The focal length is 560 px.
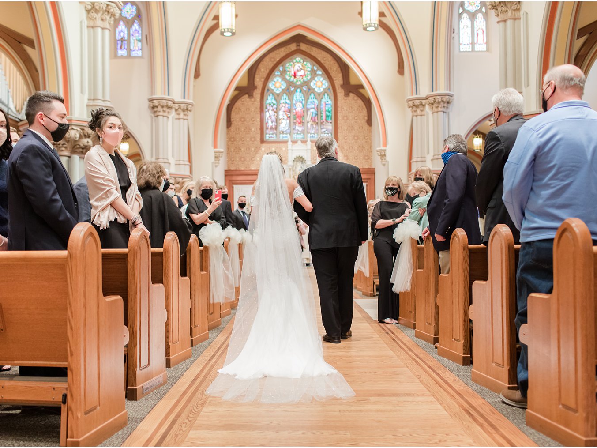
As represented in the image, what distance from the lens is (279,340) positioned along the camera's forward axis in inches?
151

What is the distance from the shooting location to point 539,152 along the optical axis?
9.13 feet

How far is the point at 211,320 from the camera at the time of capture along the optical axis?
6024 mm

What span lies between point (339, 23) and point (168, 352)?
16153 mm

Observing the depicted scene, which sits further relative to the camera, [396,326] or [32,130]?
[396,326]

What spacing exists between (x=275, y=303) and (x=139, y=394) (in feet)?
3.68

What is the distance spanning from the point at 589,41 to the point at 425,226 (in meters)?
10.3

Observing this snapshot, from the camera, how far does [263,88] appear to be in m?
21.1

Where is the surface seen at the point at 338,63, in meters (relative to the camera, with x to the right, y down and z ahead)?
(1.48, -6.00, 20.90)

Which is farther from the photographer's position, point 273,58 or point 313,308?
point 273,58

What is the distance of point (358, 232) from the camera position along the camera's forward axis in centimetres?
504

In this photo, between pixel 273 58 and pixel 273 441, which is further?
pixel 273 58

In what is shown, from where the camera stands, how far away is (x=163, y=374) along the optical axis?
3.62m

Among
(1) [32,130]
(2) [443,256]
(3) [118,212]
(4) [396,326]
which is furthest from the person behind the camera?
(4) [396,326]

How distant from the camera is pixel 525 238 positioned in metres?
2.86

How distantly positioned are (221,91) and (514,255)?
16.1 meters

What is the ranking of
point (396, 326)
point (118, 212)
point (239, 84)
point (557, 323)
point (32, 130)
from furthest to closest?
1. point (239, 84)
2. point (396, 326)
3. point (118, 212)
4. point (32, 130)
5. point (557, 323)

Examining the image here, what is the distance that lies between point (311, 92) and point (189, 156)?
6.54 metres

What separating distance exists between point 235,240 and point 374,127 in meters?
13.7

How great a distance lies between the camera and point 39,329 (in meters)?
2.49

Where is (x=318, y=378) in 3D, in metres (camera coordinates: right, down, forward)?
(0.13, 0.98, 3.54)

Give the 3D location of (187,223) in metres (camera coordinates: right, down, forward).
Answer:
(-0.99, 0.00, 4.97)

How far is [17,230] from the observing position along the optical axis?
9.78 feet
